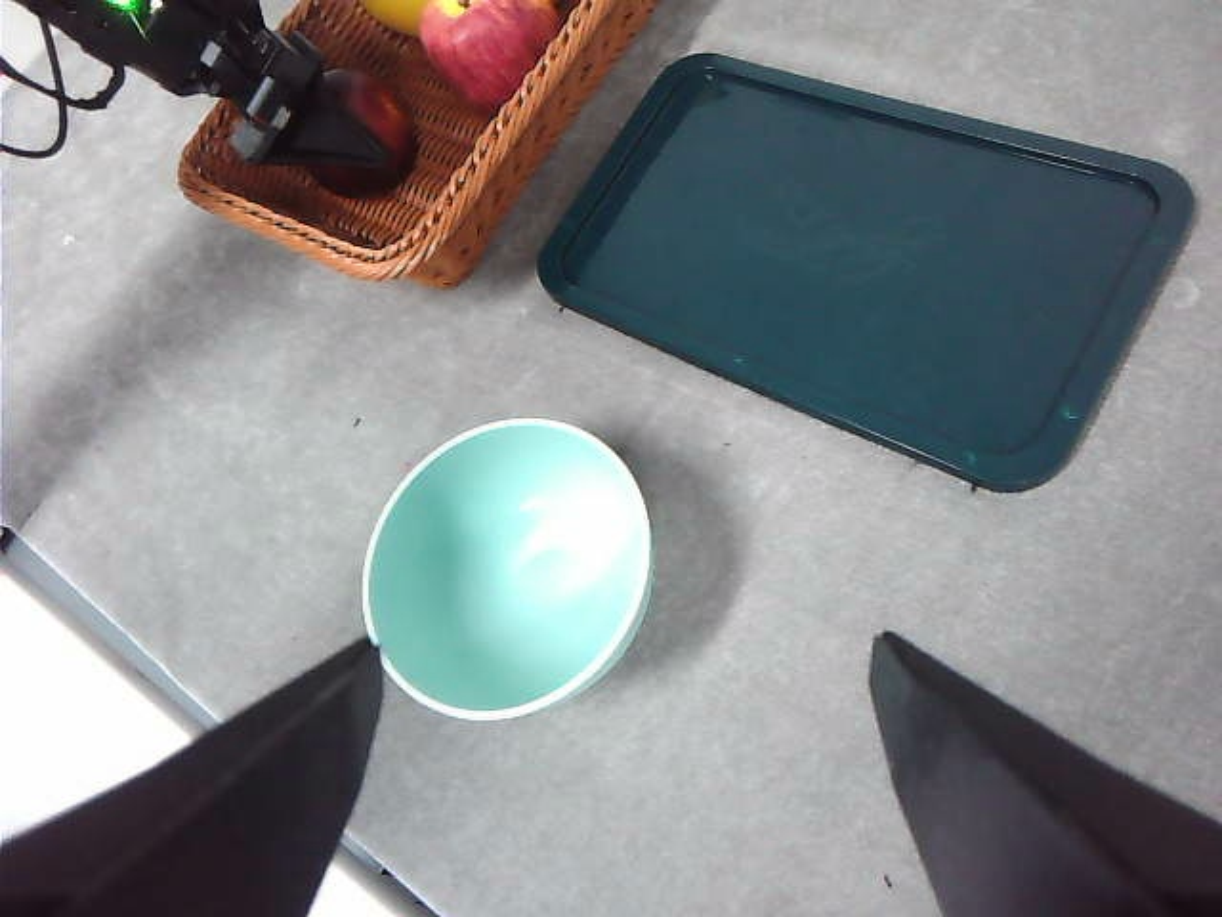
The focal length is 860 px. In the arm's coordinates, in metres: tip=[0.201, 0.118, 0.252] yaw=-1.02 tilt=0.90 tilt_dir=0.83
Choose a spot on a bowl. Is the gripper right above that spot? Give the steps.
Bowl: pixel (508, 568)
Where the gripper would land: (828, 812)
Offset right in the picture ~ -0.131 m
Offset up in the picture ~ 0.104 m
Picture right, in the arm's axes = (cos(yaw), sin(yaw)) = (cos(-1.02), sin(-1.02)) = (0.523, -0.852)
Picture up, in the arm's axes = (-sin(yaw), cos(yaw)) = (0.852, 0.523)
Move = offset right * picture right + offset up * picture up = -0.131 * (0.523, -0.852) + 0.104 * (0.852, 0.523) = (0.020, 0.166) m
Target = tip + move = (0.201, 0.118) + (0.020, 0.166) = (0.221, 0.284) m
Distance to move = sqrt(0.020**2 + 0.166**2) = 0.167 m
Lined up (within 0.02 m)? 0.167 >= 0.02, so no
